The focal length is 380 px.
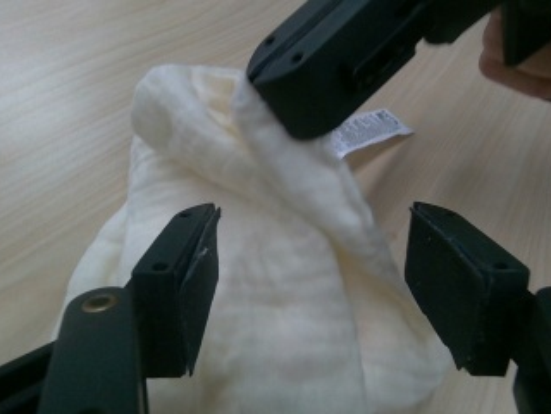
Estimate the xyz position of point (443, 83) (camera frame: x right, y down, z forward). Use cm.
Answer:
(13.0, -9.6, 28.8)

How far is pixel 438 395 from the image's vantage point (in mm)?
146

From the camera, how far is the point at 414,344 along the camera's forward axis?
0.475ft

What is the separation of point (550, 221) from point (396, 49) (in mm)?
186

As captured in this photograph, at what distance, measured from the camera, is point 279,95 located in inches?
3.59

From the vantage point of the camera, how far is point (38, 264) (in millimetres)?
157

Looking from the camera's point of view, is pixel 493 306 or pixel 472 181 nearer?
pixel 493 306

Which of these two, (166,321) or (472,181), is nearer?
(166,321)

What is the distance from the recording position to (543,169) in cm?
23.9

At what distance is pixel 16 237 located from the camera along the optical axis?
0.16 meters

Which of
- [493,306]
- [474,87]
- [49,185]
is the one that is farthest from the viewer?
[474,87]

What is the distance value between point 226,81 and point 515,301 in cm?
9.9

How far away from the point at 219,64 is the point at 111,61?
0.07 metres

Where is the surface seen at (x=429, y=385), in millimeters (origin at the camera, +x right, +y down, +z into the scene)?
(60, 69, 144)

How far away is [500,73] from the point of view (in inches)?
5.83

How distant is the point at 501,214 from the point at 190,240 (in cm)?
19.7

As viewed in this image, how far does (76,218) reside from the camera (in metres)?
0.17
